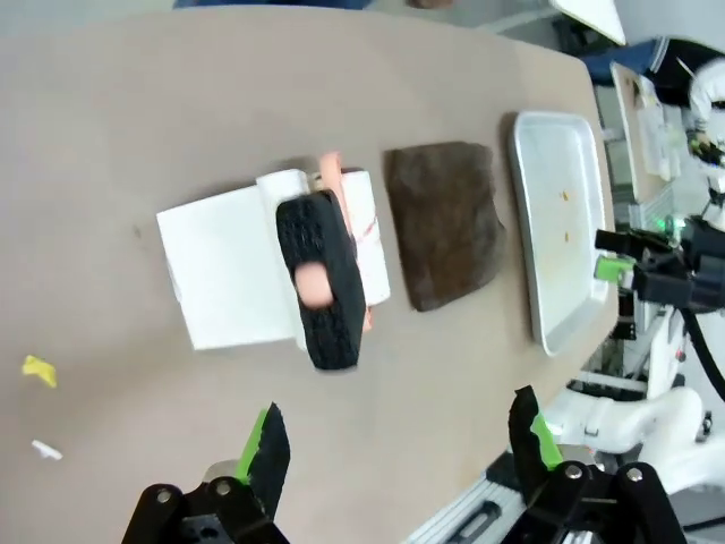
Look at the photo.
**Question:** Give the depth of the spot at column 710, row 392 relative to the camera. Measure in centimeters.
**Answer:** 258.3 cm

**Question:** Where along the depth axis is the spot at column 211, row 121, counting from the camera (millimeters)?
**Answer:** 284 mm

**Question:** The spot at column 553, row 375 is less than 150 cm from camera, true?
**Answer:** Yes

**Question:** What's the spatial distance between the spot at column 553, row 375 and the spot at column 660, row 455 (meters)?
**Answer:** 0.309 m

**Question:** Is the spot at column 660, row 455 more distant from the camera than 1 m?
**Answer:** No

